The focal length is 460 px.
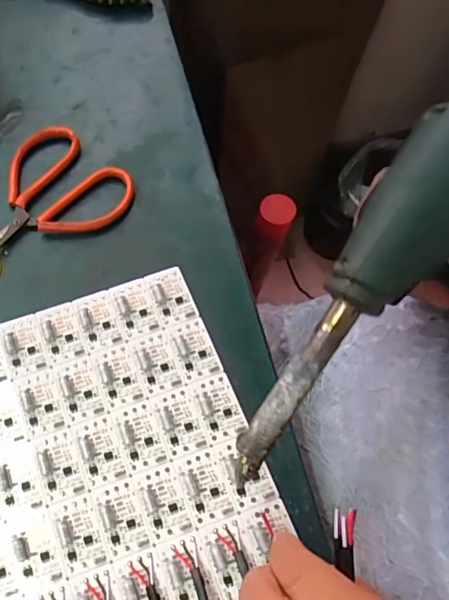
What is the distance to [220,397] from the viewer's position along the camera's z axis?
0.284 metres

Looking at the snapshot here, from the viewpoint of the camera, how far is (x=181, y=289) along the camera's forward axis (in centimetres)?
31.3

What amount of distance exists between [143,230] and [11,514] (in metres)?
0.205

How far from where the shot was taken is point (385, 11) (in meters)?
0.861

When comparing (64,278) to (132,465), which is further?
(64,278)

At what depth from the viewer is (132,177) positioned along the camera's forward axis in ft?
1.131

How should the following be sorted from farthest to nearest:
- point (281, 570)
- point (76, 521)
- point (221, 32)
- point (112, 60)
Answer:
1. point (221, 32)
2. point (112, 60)
3. point (76, 521)
4. point (281, 570)

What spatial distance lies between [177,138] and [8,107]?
0.137m

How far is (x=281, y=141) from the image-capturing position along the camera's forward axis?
105.0 cm

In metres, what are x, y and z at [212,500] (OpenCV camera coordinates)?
(-0.009, 0.116, 0.256)

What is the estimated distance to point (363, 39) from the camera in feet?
2.930

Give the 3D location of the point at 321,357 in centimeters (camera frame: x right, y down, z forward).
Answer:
(4.1, 2.8, 21.8)

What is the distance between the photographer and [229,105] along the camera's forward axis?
0.916 meters

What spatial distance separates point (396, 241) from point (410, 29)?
0.852 m

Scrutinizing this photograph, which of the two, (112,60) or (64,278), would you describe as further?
(112,60)

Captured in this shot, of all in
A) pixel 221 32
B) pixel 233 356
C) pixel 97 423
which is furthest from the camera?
pixel 221 32

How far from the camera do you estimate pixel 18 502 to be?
0.236 metres

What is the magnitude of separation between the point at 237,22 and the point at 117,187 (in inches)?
20.65

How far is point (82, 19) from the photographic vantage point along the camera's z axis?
404 millimetres

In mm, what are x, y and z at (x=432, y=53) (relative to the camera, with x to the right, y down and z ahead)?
(353, -432, 985)

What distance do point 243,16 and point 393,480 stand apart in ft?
2.290

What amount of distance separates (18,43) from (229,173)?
0.717 meters

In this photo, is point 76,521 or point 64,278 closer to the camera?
point 76,521
